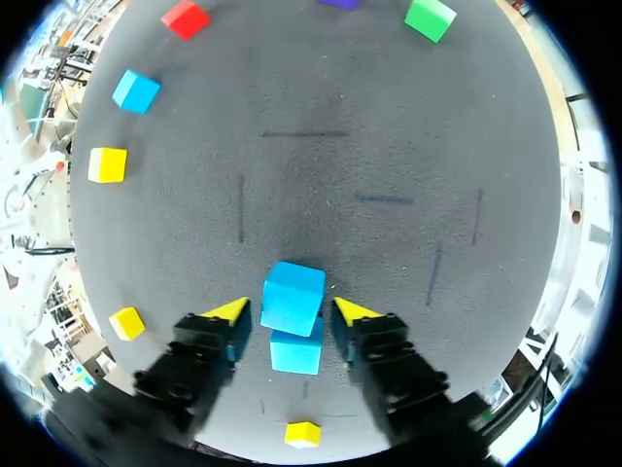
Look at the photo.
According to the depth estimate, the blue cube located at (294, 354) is 10.4 centimetres from the camera.
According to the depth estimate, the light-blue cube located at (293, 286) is 9.9 centimetres from the camera.
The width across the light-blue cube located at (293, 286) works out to 2.9 centimetres.
